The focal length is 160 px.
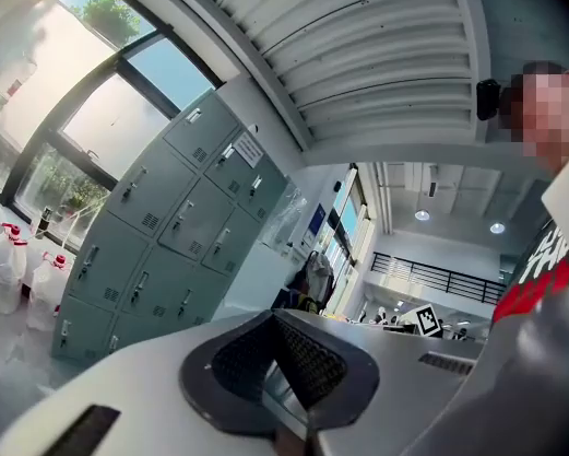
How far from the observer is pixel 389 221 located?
6.147 meters

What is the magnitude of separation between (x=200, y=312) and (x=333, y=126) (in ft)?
7.620

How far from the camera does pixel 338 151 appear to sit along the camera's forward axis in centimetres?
181.3

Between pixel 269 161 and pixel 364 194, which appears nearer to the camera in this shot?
pixel 269 161

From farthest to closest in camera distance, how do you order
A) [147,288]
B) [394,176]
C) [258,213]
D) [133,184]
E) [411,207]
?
[411,207] > [394,176] > [258,213] > [147,288] > [133,184]

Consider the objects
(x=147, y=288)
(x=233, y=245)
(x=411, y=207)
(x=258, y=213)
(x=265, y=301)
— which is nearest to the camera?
(x=147, y=288)

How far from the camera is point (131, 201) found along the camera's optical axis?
0.594 metres

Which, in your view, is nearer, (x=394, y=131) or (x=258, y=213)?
(x=258, y=213)

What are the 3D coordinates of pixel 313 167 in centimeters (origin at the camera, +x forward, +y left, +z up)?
(242.9, -45.5, 91.2)

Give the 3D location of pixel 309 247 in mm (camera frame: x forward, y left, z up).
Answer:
(2683, -414, -321)

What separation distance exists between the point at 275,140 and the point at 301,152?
486 millimetres

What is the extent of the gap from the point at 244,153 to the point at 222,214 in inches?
17.21

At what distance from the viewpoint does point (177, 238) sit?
2.608ft

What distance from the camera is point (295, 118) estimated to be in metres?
1.791

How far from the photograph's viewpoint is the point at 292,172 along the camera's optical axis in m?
2.083

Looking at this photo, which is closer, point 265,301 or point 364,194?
point 265,301

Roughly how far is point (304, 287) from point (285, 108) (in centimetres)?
247.2

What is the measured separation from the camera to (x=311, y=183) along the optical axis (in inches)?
96.14

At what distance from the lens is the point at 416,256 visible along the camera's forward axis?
5433 millimetres

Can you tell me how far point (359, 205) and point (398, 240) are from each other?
8.138 ft

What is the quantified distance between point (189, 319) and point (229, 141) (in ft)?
3.902

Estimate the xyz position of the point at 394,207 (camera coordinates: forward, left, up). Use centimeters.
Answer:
(579.1, -424.9, 80.5)

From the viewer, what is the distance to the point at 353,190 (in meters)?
4.812
